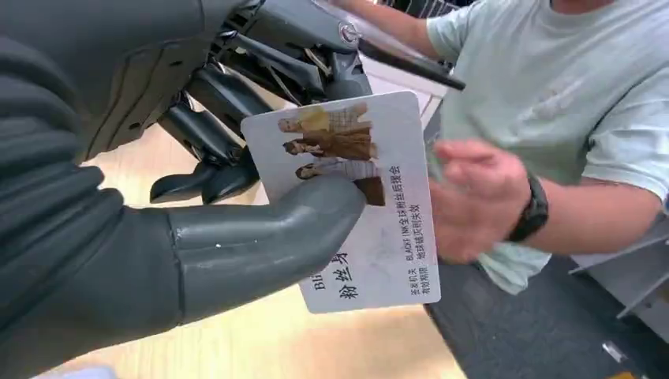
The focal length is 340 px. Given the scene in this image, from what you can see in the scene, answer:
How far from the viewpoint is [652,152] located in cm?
43.0

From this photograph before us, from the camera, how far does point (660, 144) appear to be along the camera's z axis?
428mm

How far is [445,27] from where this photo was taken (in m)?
0.742

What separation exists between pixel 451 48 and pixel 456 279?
0.490 m

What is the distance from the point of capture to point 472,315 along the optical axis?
624mm

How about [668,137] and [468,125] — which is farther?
[468,125]

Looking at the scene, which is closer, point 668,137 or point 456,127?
point 668,137

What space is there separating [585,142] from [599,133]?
34 mm

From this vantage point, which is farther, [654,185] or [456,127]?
[456,127]

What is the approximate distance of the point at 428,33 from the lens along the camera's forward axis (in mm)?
760

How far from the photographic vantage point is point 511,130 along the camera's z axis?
593 millimetres

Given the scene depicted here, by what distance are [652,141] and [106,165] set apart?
0.698 m

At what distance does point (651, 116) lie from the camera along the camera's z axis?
44.2 centimetres

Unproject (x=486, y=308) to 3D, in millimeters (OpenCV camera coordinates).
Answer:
(288, 220, 643)

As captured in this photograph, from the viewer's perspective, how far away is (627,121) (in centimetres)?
45.8

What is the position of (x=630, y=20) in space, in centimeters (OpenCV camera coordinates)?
(40.5, -23.3, 46.3)

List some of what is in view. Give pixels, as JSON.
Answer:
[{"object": "white printed plastic card", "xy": [388, 245]}]

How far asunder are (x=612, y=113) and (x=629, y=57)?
75 mm
